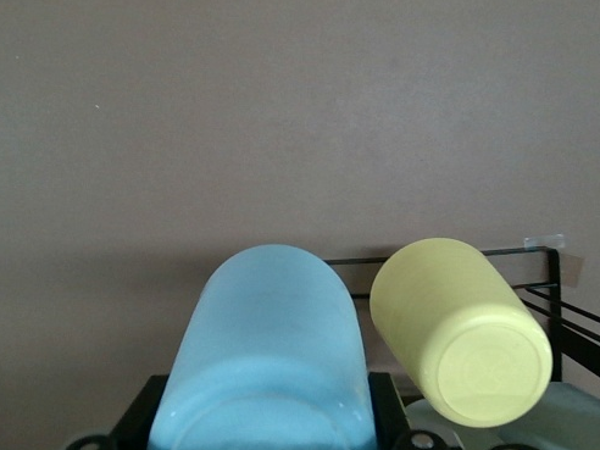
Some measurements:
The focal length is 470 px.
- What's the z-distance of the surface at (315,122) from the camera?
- Maybe 34.5 centimetres.
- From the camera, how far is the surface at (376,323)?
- I'd say 27.7 centimetres.
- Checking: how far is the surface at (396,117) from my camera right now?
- It's roughly 34.6 centimetres from the lens.
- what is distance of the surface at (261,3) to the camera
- Looks like 33.7 centimetres.
